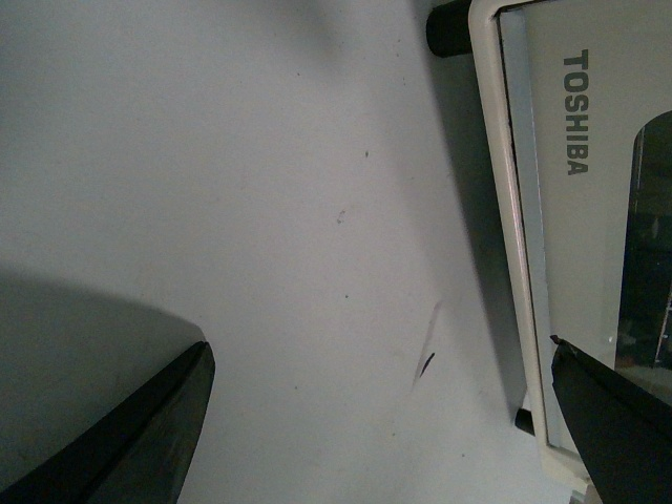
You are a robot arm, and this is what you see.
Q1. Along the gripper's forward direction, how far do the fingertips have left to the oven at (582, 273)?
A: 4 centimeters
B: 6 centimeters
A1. B

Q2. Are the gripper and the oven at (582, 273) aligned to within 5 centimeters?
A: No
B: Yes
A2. A

